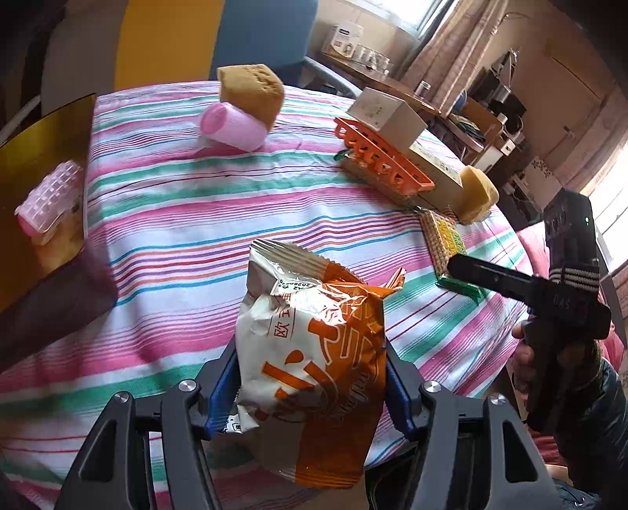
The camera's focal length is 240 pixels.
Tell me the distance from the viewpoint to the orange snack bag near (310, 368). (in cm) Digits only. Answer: 8.1
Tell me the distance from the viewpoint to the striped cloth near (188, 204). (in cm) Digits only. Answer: 16.1
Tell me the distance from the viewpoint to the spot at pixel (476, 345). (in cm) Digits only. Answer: 18.3
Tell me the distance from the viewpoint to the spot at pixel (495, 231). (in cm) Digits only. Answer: 34.4
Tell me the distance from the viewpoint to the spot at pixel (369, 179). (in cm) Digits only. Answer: 24.9
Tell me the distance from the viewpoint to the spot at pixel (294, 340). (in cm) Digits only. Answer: 8.4
